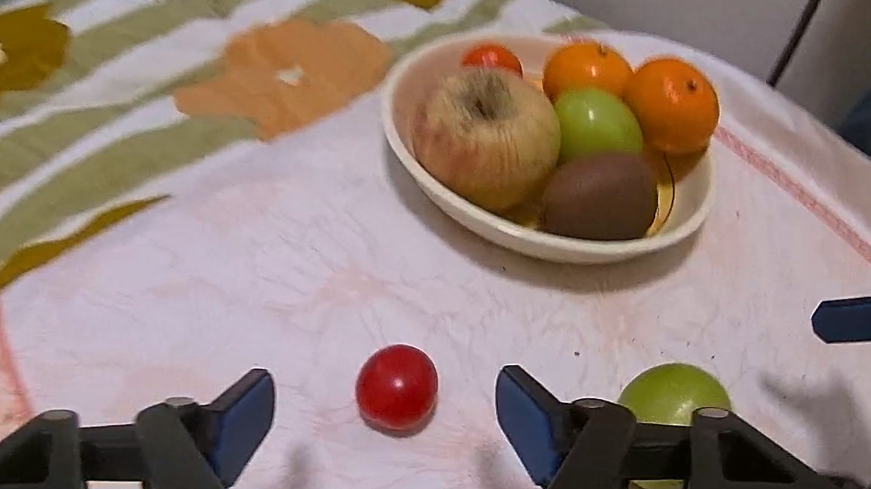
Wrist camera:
Prompt: Would a ruler show the glossy red tomato at (399, 380) as wider than 20 mm?
Response: yes

Prompt: Could you tell me how far apart the glossy red tomato at (399, 380) and the green apple at (595, 119) really are?
Response: Straight line: 173 mm.

Prompt: Which of the green apple at (595, 119) or the glossy red tomato at (399, 380) is the shorter distance from the camera?
Response: The closer one is the glossy red tomato.

